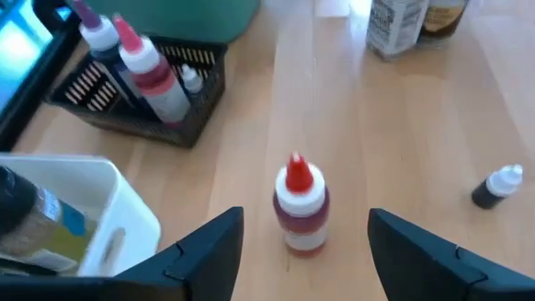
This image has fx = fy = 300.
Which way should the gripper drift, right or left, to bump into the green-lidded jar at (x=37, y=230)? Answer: left
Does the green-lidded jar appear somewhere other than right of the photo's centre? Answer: yes
